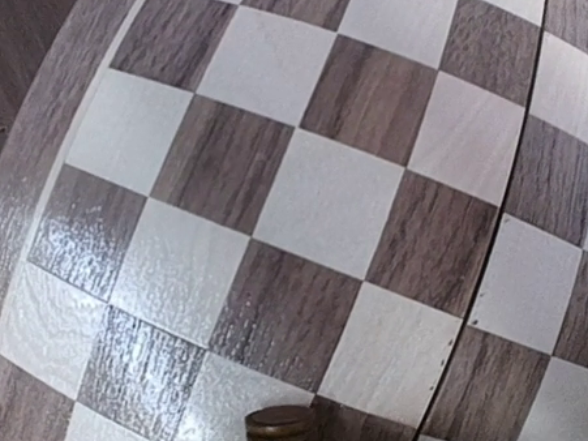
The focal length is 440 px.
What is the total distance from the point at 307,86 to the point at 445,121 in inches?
1.50

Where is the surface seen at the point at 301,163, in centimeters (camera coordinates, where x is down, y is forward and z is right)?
(-1.4, 11.2, 0.2)

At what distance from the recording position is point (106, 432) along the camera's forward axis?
0.105 m

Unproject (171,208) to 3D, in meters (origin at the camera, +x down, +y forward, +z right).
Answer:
(-0.003, 0.112, -0.032)

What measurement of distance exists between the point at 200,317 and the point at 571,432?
11.0 cm

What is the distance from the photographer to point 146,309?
0.356 feet

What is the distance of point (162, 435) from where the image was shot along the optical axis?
4.10 inches

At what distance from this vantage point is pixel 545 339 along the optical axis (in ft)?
0.340

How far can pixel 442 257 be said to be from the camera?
10.7 centimetres

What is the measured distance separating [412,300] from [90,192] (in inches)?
3.55

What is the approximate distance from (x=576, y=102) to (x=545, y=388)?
0.083m

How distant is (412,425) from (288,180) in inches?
2.77

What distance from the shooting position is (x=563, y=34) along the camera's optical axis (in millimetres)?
114

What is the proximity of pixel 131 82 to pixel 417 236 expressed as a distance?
0.089 m

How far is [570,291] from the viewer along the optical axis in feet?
0.344

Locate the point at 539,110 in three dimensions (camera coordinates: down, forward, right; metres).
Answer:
(-0.032, 0.111, 0.070)

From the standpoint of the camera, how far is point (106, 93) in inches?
4.61

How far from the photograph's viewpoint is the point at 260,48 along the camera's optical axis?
11.7 centimetres
